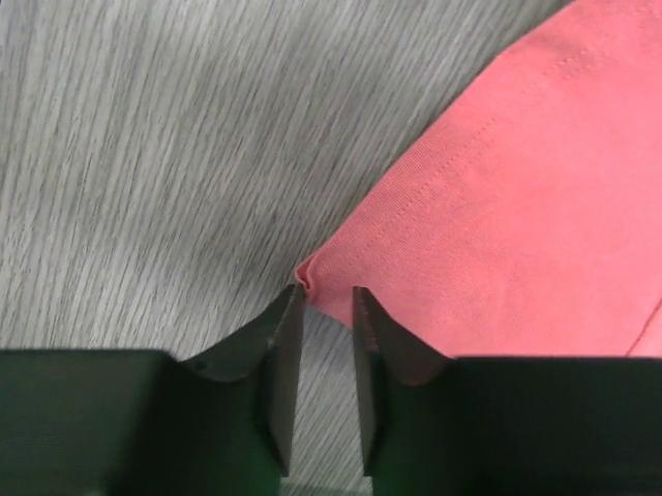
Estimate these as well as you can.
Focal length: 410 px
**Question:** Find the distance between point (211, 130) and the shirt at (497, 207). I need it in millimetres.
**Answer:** approximately 108 mm

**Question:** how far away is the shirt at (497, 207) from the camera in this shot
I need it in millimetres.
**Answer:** approximately 157 mm

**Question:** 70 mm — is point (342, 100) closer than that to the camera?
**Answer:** nope

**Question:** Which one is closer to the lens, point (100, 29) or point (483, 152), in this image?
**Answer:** point (100, 29)

